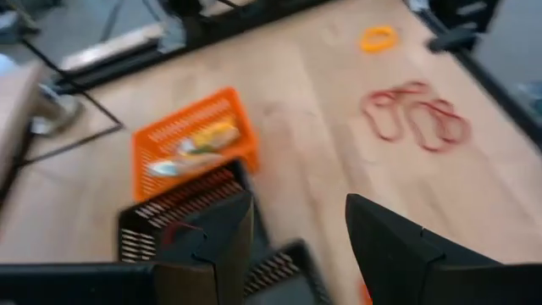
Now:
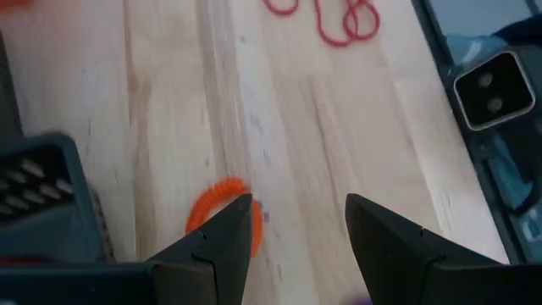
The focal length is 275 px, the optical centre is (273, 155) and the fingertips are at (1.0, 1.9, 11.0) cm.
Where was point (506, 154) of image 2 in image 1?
out of view
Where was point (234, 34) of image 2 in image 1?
[363, 161]
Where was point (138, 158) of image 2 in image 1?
[322, 246]
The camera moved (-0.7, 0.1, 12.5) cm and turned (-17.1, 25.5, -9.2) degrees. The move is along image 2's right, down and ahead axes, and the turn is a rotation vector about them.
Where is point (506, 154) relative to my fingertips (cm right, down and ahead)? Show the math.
Match in image 1: out of view, so can't triangulate
Estimated depth ≈ 18.8 cm
Right of the camera ≈ 16.2 cm
Down from the camera ≈ 0.0 cm
Offset = (right, down, depth) - fingertips = (16.2, 0.0, 18.8) - (1.0, 1.9, 11.0) = (15.2, -1.9, 7.8) cm
Between the fingers? no
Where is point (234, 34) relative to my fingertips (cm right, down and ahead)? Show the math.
Match in image 1: (363, 161)
Lens distortion: small
With the camera's turn undone = (363, 161) rotated by (17.1, -25.5, 9.2) degrees = (243, 82)
Disparity in y = 82 - 34 = 48 px
Pixels from centre = 82 - 155 = -73 px
Depth = (focal length · move down - pixels from centre · move ahead) / disparity = (275 · 0.1 - (-73) · 12.5) / 48 = (27.5 - (-912.5)) / 48 = 940 / 48 = 19.6 cm
Right of the camera = (x - centre x) · depth / focal length = (234 - 273) · 19.6 / 275 = -2.8 cm
Down from the camera = (y - centre y) · depth / focal length = (34 - 155) · 19.6 / 275 = -8.6 cm
Offset = (right, down, depth) - fingertips = (-2.8, -8.6, 19.6) - (1.0, 1.9, 11.0) = (-3.8, -10.5, 8.6) cm
Between the fingers? no
